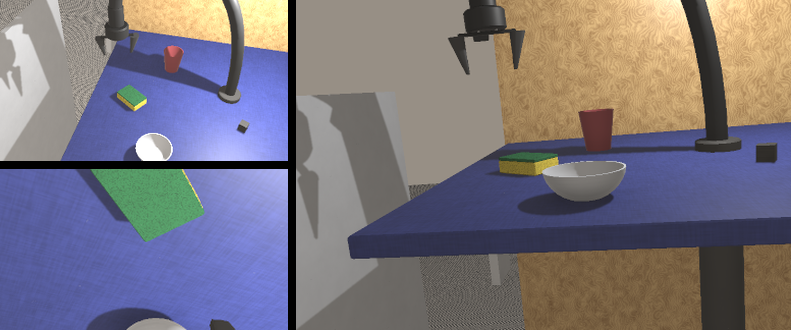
Operator: is the sponge at column 146, row 180 more right than the gripper fingers
Robot: Yes.
Operator: Looking down the gripper's axis, how far ahead of the tips is the sponge at column 146, row 180? Measure in metres.
Robot: 0.167 m.
